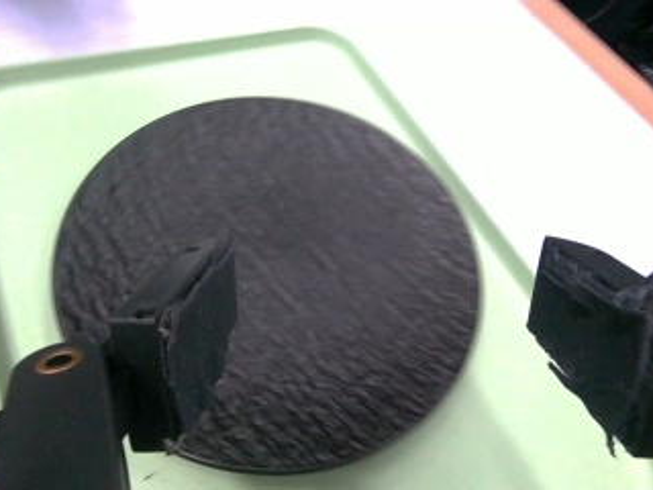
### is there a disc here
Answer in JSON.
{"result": true}

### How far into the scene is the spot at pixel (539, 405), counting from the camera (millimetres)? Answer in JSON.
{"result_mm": 227}

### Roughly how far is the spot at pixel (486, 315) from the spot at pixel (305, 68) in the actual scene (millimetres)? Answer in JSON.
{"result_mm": 218}

